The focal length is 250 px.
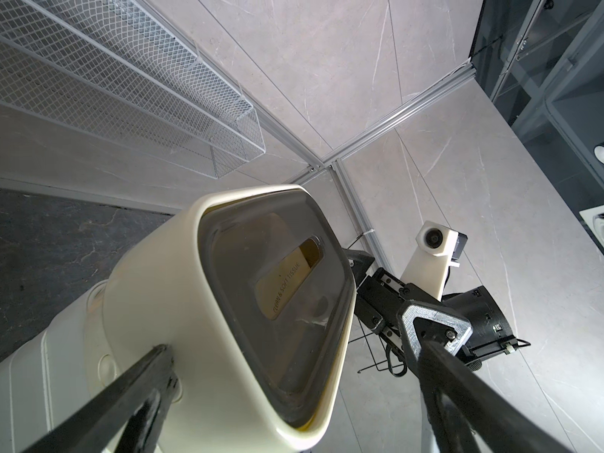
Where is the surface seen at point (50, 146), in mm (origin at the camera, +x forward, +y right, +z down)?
(455, -466, -139)

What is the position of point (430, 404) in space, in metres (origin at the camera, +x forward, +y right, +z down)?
(0.092, 0.045, 0.058)

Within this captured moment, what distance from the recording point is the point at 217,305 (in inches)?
3.69

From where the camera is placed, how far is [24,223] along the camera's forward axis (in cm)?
45.7

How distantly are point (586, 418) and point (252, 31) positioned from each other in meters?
1.029

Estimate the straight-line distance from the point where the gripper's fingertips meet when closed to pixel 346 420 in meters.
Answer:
0.911

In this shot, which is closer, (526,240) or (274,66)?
(274,66)

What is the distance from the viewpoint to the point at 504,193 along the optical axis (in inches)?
27.16

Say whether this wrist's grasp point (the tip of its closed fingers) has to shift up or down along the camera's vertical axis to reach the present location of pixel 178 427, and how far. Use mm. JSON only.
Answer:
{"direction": "down", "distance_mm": 23}

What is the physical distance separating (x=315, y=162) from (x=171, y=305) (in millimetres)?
810

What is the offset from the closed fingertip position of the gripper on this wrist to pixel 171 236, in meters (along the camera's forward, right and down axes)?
(0.002, -0.050, -0.043)

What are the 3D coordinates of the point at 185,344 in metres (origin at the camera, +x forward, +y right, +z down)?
(0.092, -0.042, 0.040)

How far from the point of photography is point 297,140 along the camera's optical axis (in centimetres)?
71.8

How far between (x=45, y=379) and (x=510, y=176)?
0.930m

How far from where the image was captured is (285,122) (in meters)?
0.654

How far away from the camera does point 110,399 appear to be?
68mm

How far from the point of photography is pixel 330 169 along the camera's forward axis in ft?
3.002

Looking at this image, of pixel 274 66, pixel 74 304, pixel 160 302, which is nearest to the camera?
pixel 160 302

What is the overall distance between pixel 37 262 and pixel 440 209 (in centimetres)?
94.6

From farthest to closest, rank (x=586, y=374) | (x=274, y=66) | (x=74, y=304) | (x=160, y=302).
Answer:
(x=586, y=374) > (x=274, y=66) > (x=74, y=304) > (x=160, y=302)

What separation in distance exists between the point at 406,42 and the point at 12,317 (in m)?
0.896

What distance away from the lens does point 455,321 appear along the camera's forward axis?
0.225 metres

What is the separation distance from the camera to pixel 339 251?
26.0cm

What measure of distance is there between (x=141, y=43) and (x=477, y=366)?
0.598 m

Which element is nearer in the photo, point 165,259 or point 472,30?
point 165,259

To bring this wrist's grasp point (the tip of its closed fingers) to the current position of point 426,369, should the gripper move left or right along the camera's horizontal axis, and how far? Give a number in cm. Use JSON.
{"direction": "right", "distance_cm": 4.6}

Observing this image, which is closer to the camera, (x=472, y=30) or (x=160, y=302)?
(x=160, y=302)
